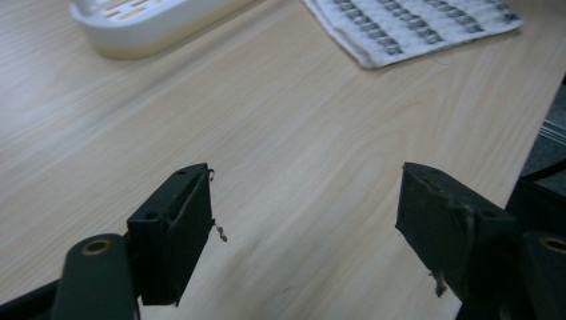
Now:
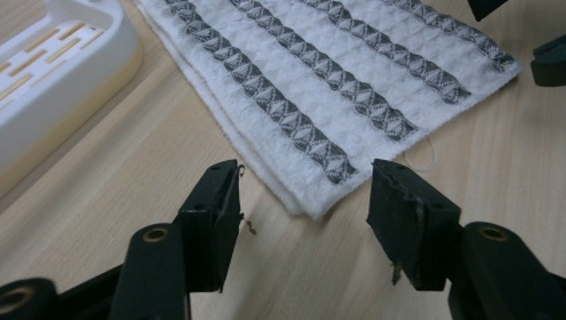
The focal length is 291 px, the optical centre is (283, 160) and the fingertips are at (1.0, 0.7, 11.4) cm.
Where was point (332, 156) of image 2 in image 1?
[390, 44]
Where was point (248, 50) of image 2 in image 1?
out of view
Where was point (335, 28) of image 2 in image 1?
out of view
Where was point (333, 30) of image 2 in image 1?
out of view
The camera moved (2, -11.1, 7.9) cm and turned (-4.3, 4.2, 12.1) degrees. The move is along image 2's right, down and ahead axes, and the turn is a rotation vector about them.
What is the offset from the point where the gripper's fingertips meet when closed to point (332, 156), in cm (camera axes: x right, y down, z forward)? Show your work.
Match in image 1: (390, 44)
Lens distortion: small
Without the rotation = (390, 44) rotated by (4.3, -4.2, -12.1) degrees = (341, 3)
Shift in y = 3 − 156 = -153 px
Pixels from centre = 3 − 160 = -157 px
Depth = (focal length × move down − pixels from centre × move ahead) ÷ shift = (291 × (-11.1) − (-157) × 7.9) ÷ (-153) = (-3230.1 − (-1240.3)) ÷ (-153) = -1989.8 ÷ (-153) = 13.0 cm
Right of the camera = (x − centre x) × depth ÷ focal length = (332 − 283) × 13.0 ÷ 291 = 2.2 cm
Down from the camera = (y − centre y) × depth ÷ focal length = (156 − 160) × 13.0 ÷ 291 = -0.2 cm
From the fingertips = (right, down, depth) − fingertips = (2.2, -0.2, 13.0) − (1.0, 0.7, 11.4) = (1.2, -0.9, 1.6) cm
Would closing now pinch that exact spot? no
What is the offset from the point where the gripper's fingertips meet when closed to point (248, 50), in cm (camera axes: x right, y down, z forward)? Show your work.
Match in image 1: out of view, so can't triangulate
Depth by eye ≈ 16.3 cm
Right of the camera = (x − centre x) × depth ÷ focal length = (248 − 283) × 16.3 ÷ 291 = -2.0 cm
Down from the camera = (y − centre y) × depth ÷ focal length = (50 − 160) × 16.3 ÷ 291 = -6.2 cm
From the fingertips = (right, down, depth) − fingertips = (-2.0, -6.2, 16.3) − (1.0, 0.7, 11.4) = (-3.0, -6.9, 4.9) cm
Would closing now pinch that exact spot? no
